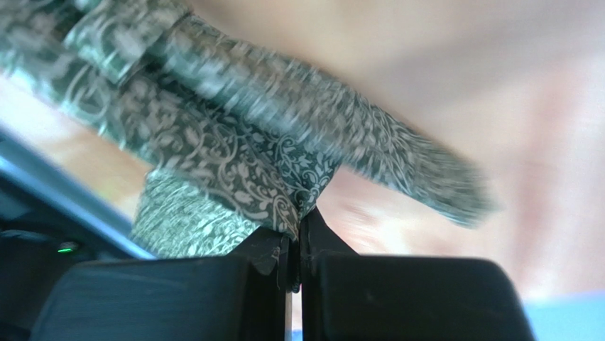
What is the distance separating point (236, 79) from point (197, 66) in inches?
0.57

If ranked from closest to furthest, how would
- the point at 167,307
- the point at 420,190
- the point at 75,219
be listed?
the point at 167,307 → the point at 420,190 → the point at 75,219

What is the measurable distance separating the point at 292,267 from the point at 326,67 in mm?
83

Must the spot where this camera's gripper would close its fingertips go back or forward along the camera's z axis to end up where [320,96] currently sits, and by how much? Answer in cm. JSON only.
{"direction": "back", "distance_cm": 2.0}

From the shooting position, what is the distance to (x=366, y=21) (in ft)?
0.379

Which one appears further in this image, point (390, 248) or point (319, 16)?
point (390, 248)

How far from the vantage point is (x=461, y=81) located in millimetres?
131

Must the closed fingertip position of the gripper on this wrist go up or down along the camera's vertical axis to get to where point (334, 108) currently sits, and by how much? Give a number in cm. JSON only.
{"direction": "up", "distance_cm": 4.3}

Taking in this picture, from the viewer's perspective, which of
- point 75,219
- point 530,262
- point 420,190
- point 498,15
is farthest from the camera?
point 530,262

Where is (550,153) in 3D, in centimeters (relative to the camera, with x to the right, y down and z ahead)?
(13.0, -0.8, 15.6)

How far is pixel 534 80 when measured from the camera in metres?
0.129

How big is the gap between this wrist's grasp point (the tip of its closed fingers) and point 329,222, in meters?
0.065

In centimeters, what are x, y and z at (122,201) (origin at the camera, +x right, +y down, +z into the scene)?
(-11.7, 2.2, 20.1)

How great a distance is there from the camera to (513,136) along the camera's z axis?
0.150 meters

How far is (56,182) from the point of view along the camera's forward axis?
0.189 metres

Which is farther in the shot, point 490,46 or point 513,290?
point 490,46

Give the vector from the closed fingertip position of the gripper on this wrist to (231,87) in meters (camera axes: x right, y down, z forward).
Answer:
(-0.025, -0.048, -0.034)

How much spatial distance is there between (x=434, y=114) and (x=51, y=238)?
0.248 m

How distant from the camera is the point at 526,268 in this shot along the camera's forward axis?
24.0 centimetres

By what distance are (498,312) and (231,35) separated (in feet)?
0.404

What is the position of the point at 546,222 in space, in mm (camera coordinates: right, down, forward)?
(161, 35, 197)

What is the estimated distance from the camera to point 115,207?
0.206 m

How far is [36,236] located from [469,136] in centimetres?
26.9

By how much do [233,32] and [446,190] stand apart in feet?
0.445

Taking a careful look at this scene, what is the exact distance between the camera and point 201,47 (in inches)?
4.40

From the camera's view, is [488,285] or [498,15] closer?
[488,285]

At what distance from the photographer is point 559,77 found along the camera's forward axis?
128 millimetres
